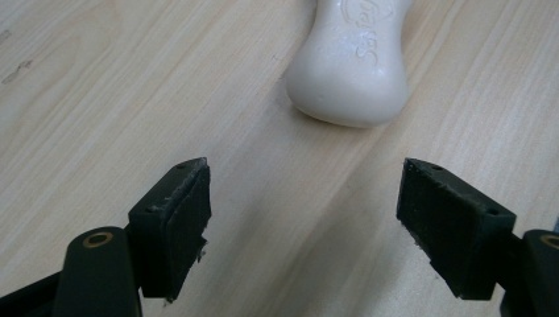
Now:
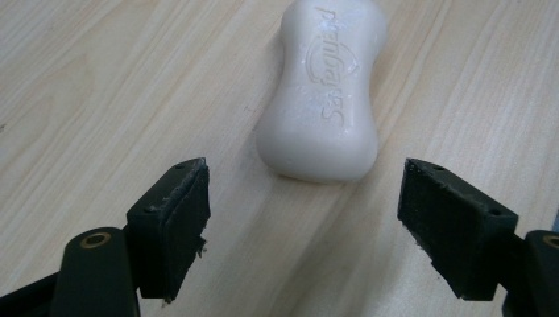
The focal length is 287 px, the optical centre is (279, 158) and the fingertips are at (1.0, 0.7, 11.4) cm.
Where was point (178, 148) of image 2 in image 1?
[205, 90]
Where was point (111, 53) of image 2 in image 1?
out of view
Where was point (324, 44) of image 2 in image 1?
out of view
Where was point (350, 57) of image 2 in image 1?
[385, 2]
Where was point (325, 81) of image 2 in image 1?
[360, 23]
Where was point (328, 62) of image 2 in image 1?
[364, 6]
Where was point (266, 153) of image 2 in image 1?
[298, 90]
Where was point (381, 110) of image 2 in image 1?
[408, 64]
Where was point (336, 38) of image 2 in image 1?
out of view
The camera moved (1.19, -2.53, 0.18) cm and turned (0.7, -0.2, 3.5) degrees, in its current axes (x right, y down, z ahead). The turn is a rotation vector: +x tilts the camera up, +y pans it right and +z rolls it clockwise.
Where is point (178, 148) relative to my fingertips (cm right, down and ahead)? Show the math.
Match in image 1: (205, 90)
Lens distortion: small
With the camera's turn undone = (205, 90) rotated by (-0.7, 0.2, -3.5) degrees = (202, 98)
Shift in y = 98 − 148 = -50 px
Pixels from centre = 98 − 158 = -60 px
Depth = (focal length × move down − pixels from centre × move ahead) / shift = (287 × (-2.53) − (-60) × 0.18) / (-50) = (-726.11 − (-10.8)) / (-50) = -715.31 / (-50) = 14.3 cm
Right of the camera = (x − centre x) × depth / focal length = (178 − 279) × 14.3 / 287 = -5.0 cm
Down from the camera = (y − centre y) × depth / focal length = (148 − 158) × 14.3 / 287 = -0.5 cm
Offset = (right, down, depth) − fingertips = (-5.0, -0.5, 14.3) − (1.0, 0.7, 11.4) = (-6.0, -1.2, 2.9) cm
Between the fingers? no
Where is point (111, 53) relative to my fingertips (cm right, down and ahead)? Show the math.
Match in image 1: out of view, so can't triangulate
Depth ≈ 16.7 cm
Right of the camera ≈ -9.9 cm
Down from the camera ≈ -6.2 cm
Offset = (right, down, depth) − fingertips = (-9.9, -6.2, 16.7) − (1.0, 0.7, 11.4) = (-10.9, -6.9, 5.3) cm
Between the fingers? no
